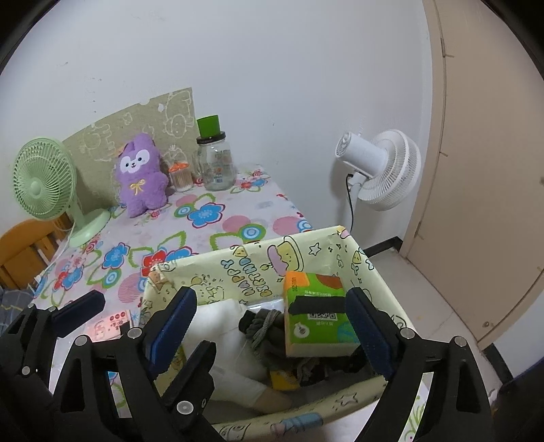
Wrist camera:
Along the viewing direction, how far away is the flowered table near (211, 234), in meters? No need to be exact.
0.37 m

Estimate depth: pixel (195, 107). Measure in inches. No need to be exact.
19 in

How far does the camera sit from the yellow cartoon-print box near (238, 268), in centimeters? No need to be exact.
19 cm

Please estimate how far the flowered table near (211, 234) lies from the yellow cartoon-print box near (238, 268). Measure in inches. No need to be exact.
8 in

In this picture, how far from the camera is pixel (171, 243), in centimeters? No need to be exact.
36 cm

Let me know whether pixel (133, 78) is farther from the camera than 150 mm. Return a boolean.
true

